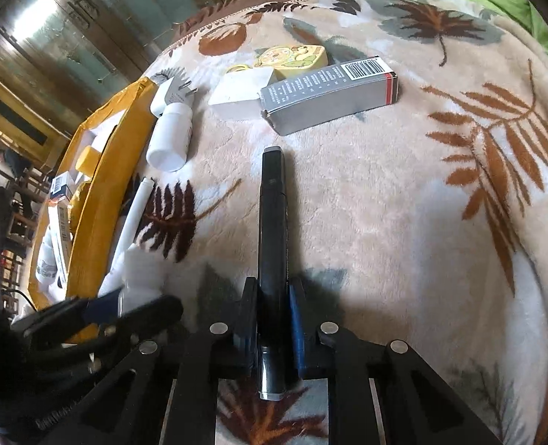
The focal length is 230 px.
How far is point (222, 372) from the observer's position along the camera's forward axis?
0.209 feet

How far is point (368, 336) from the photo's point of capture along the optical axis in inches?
3.83

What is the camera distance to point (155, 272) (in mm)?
142

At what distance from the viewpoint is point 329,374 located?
0.06m

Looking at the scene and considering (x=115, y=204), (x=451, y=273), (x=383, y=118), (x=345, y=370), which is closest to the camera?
(x=345, y=370)

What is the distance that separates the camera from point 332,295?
4.38 inches

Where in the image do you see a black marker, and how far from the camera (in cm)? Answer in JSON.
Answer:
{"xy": [272, 248], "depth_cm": 11.8}

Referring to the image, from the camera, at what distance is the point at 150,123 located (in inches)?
8.89

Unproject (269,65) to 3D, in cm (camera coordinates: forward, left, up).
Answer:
(16.9, 0.3, 13.8)

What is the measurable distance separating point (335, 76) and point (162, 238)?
0.17 metres

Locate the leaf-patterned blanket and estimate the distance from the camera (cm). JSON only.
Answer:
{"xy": [386, 229], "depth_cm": 11.3}

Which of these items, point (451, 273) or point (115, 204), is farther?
point (115, 204)

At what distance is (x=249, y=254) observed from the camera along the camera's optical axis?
13.5cm

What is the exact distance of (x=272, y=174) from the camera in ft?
0.45

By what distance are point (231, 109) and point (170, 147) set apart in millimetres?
57

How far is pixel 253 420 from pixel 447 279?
0.439 feet

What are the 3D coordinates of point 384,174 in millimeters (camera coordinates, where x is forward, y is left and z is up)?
(123, -65, 29)

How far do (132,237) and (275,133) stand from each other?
14.9 centimetres

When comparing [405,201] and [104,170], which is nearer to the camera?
[405,201]
